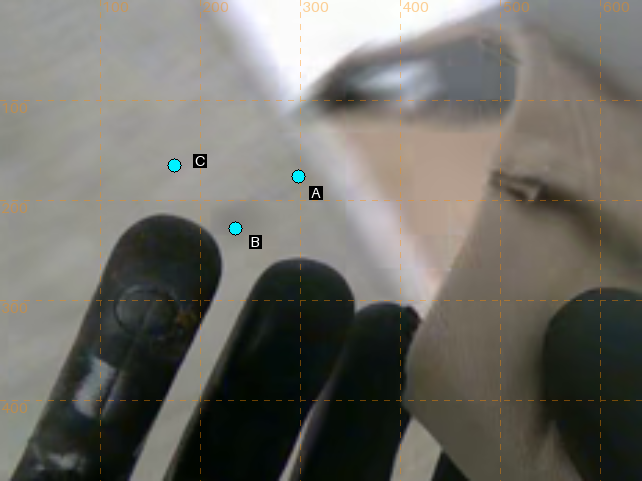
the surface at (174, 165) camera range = 544mm
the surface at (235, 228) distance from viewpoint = 553mm
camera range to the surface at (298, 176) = 565mm
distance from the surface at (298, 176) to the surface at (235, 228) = 55mm
